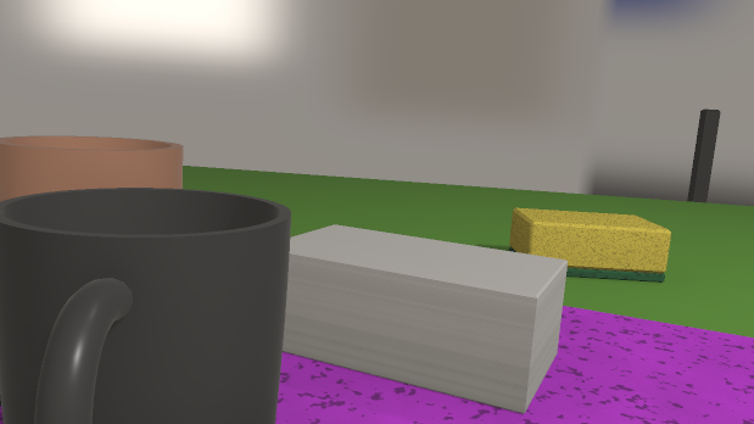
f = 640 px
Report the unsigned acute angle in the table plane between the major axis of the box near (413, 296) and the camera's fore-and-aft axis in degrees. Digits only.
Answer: 66
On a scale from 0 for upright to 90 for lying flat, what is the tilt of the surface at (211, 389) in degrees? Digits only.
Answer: 2
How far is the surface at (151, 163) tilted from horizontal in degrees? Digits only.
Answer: 90
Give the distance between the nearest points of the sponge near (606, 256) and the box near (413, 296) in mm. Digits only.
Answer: 142
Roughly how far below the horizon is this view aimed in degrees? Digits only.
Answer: 9
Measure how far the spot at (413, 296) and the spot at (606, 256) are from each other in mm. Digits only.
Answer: 236
